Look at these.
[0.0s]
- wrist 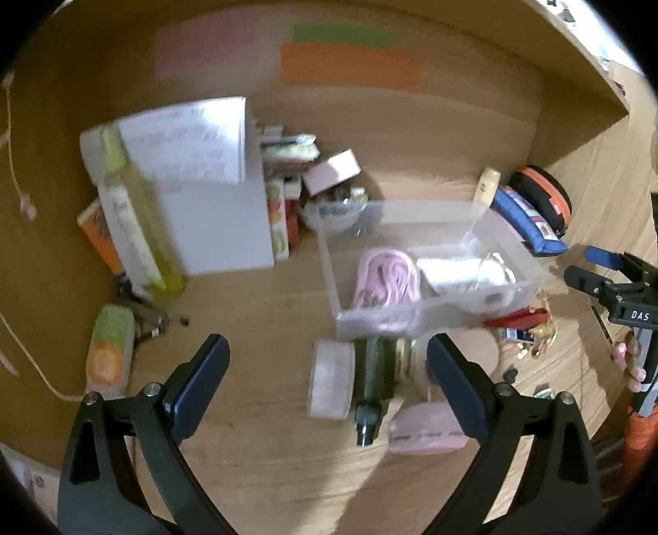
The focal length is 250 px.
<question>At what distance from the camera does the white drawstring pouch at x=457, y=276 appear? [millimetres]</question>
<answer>261 millimeters</answer>
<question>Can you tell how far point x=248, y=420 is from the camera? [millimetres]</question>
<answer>187 millimeters</answer>
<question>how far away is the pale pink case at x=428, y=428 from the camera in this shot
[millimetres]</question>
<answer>137 millimeters</answer>
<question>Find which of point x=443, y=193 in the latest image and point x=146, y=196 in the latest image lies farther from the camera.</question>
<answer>Point x=443, y=193 in the latest image</answer>
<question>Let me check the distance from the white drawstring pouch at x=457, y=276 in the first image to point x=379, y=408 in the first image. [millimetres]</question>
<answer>169 millimeters</answer>
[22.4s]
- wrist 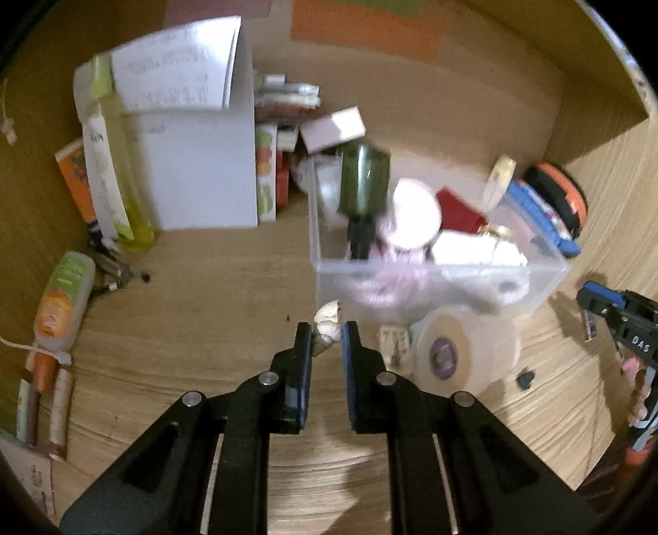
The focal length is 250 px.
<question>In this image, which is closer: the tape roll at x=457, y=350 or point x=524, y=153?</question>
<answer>The tape roll at x=457, y=350</answer>
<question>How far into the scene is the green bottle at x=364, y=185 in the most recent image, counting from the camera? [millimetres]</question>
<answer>176 millimeters</answer>
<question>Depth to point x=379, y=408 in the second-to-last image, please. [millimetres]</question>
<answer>179 millimeters</answer>
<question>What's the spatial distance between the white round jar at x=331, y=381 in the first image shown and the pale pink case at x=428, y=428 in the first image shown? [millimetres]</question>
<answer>77 millimeters</answer>
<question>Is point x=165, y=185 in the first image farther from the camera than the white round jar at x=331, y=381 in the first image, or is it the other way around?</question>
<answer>Point x=165, y=185 in the first image</answer>
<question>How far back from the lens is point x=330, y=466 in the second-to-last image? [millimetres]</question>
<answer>162 millimeters</answer>
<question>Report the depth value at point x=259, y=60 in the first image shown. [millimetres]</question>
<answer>240 millimeters</answer>
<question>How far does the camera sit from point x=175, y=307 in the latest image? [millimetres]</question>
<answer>188 millimeters</answer>
